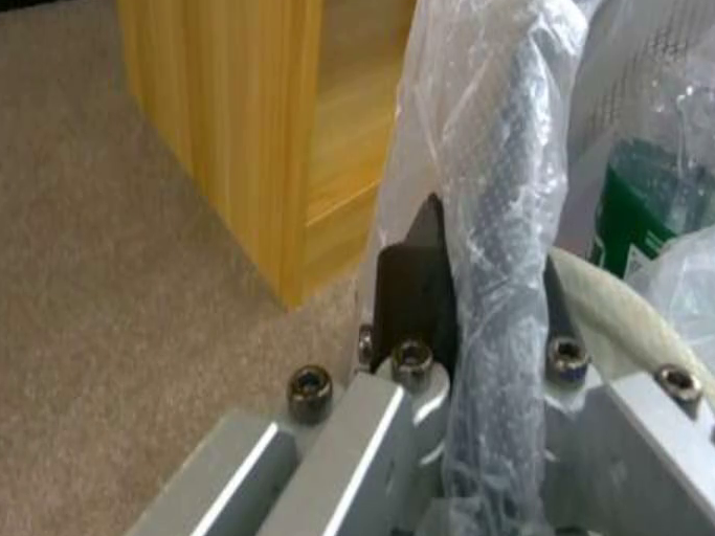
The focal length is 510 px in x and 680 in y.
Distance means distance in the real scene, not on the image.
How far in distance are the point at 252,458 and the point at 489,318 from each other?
0.045 metres

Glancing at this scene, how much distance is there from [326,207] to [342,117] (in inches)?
5.55

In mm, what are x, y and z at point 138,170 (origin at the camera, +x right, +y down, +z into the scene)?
(-277, -95, 680)

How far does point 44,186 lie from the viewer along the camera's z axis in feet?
2.106

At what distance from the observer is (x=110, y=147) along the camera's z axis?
69.8 cm

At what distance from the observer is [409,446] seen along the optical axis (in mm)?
90

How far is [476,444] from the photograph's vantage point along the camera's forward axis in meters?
0.090

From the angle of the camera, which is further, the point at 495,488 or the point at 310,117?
the point at 310,117

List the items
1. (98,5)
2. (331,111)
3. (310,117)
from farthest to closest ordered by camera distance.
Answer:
(98,5)
(331,111)
(310,117)

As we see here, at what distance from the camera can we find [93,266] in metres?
0.585

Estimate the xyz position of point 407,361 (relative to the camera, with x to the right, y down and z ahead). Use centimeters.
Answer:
(1.0, 1.3, 9.9)

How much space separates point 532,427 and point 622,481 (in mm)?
15

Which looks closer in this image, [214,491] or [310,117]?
[214,491]

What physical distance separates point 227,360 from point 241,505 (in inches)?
18.77

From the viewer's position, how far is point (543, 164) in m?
0.096

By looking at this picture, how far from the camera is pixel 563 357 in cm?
9.4

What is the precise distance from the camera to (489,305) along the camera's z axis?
0.094 meters

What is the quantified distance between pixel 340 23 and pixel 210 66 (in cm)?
32.3

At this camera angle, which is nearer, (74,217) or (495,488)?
(495,488)

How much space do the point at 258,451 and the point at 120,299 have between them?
53.4 cm

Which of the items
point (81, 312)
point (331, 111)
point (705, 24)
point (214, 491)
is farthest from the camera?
point (331, 111)

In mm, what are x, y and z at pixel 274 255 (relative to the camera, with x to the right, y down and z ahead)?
(-87, -10, 568)

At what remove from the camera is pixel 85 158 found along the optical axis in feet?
2.228
